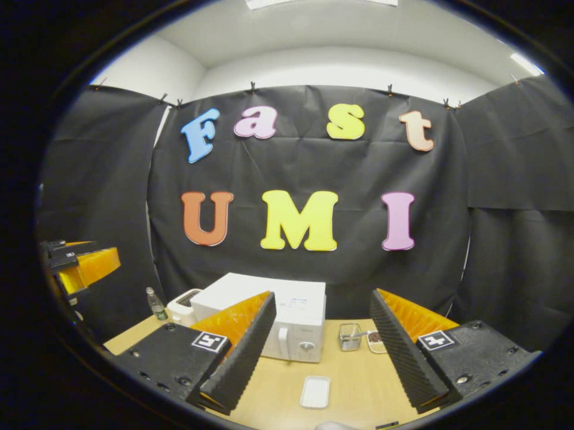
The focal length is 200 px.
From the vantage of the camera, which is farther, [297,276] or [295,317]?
[297,276]

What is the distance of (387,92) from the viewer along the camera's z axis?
762 millimetres

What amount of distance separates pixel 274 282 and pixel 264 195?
1.479ft

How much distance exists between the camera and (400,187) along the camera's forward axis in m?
0.75

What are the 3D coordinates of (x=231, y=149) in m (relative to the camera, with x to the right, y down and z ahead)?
(-0.295, -0.382, 0.897)

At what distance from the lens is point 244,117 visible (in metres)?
0.91

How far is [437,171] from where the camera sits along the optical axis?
690 millimetres

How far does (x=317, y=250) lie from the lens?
33.18 inches

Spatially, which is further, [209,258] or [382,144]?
[209,258]

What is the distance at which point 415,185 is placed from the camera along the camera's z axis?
2.374ft

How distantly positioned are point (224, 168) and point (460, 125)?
4.499 ft

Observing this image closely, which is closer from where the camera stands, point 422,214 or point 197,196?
point 422,214

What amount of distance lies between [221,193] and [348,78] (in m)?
1.05

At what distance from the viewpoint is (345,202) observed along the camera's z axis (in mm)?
818

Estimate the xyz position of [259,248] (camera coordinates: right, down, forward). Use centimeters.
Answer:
(-13.5, 17.7, 88.6)

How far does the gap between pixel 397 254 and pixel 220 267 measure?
86.5cm

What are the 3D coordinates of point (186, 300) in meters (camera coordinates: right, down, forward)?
(-0.400, 0.357, 0.581)

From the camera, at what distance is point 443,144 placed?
677 mm

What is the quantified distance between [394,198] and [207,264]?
0.99 meters

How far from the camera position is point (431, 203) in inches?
28.01

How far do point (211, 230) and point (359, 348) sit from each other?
88.9 cm
